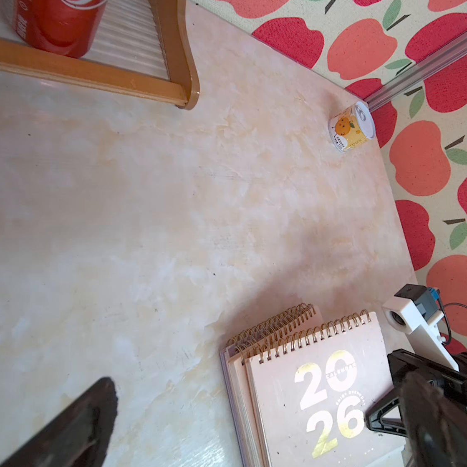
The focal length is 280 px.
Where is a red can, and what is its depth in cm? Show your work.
Location: (54, 14)
Opposite edges: (8, 21), (99, 21)
Apparent size = 99 - 8 = 91 px
Real size ~ 6.9 cm
Distance = focal length * real size / apparent size = 280 * 6.9 / 91 = 21.2 cm
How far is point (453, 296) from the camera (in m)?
0.707
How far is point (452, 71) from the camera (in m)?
0.688
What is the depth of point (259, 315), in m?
0.336
